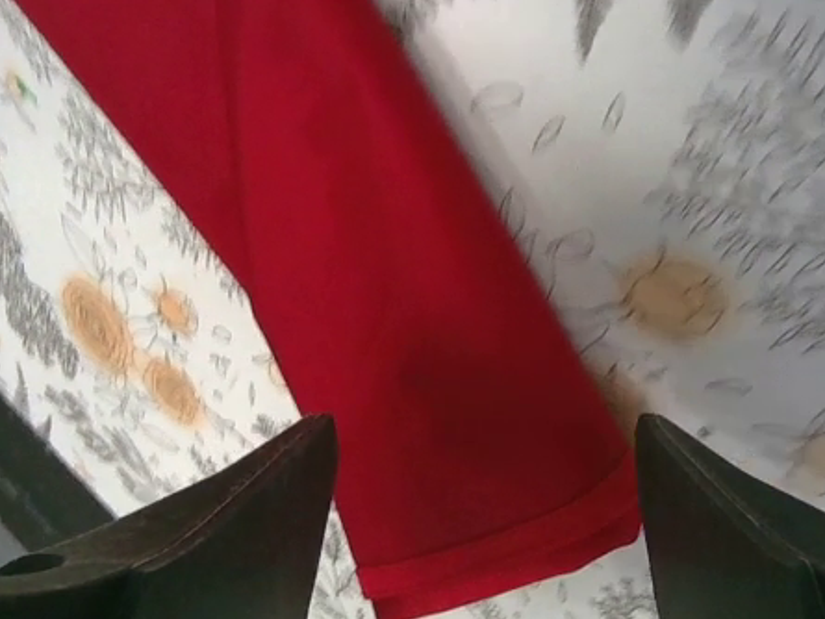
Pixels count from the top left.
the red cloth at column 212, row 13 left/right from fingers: left: 2.5 inches
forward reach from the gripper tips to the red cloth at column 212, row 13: 3.4 inches
